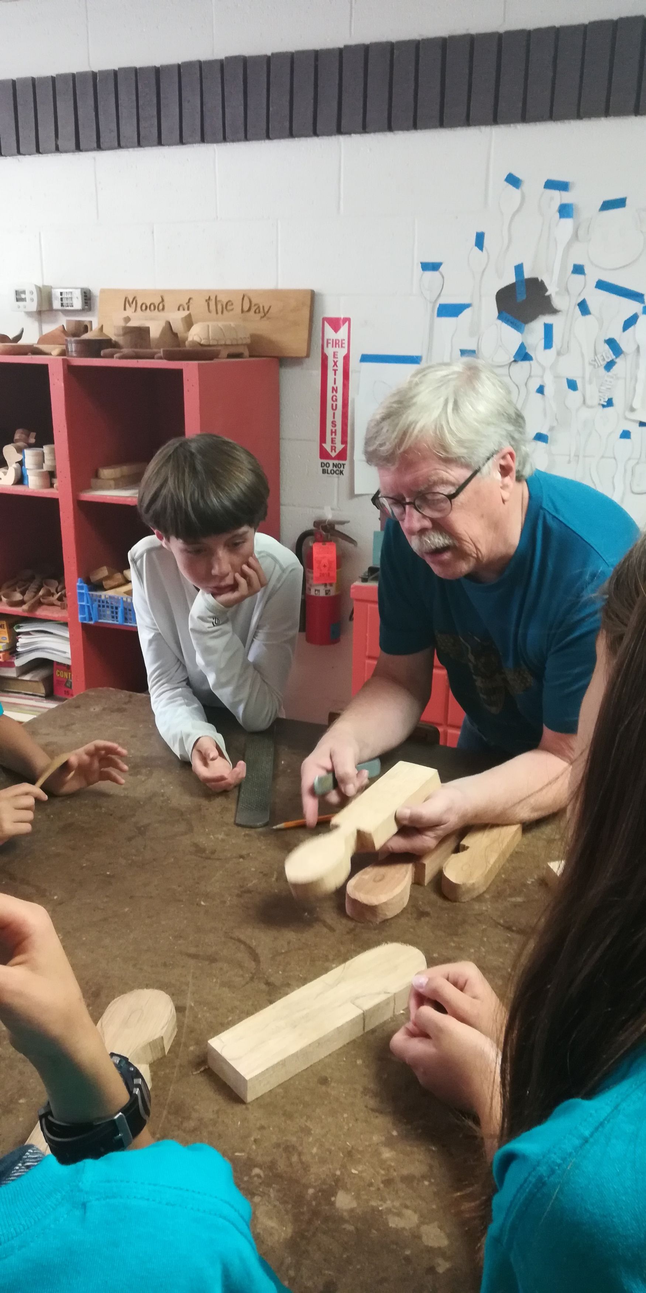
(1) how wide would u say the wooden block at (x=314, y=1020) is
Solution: Approximately 0.07m
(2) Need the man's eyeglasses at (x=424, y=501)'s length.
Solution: Approximately 0.18m
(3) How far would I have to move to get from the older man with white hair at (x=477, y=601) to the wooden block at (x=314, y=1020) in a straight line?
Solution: Approximately 0.71m
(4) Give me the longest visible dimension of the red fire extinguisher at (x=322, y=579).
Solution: Approximately 0.33m
